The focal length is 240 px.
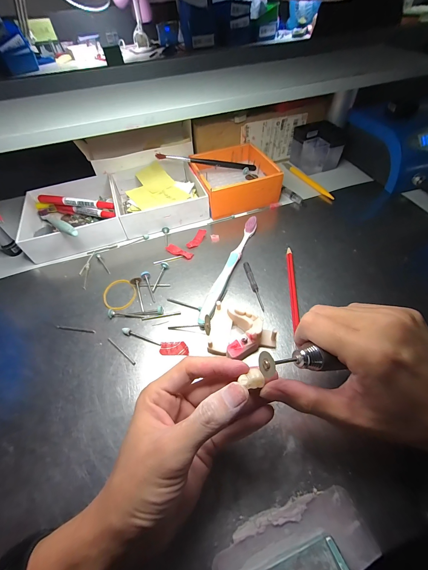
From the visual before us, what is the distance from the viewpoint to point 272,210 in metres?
0.387

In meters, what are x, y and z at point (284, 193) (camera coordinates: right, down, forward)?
(0.118, -0.154, 0.403)

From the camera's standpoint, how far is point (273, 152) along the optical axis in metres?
0.463

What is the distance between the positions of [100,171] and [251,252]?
11.49 inches

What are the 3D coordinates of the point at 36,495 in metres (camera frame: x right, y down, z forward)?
(-0.136, 0.161, 0.184)

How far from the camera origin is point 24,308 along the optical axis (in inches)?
11.48

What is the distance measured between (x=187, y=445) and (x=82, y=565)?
77 millimetres

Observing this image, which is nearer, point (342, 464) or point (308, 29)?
point (342, 464)

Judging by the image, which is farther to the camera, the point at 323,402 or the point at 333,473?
the point at 333,473

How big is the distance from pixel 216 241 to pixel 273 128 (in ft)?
0.835

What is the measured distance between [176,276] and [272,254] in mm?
131

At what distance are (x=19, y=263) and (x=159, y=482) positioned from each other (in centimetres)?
36.6

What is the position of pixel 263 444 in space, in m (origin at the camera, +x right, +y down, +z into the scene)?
(0.040, 0.130, 0.196)

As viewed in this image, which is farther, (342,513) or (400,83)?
(400,83)

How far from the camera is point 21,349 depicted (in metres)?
0.258

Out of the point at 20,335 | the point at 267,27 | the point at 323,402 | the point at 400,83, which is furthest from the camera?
the point at 267,27

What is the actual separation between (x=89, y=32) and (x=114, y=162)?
5.940 feet

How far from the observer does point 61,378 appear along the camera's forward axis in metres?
0.234

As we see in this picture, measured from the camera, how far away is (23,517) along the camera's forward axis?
0.582 ft

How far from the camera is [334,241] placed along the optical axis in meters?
0.333

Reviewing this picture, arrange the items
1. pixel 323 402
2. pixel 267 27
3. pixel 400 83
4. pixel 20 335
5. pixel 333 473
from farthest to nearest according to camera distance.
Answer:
pixel 267 27, pixel 400 83, pixel 20 335, pixel 333 473, pixel 323 402

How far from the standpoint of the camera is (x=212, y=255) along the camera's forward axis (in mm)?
326

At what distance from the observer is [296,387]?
0.495ft
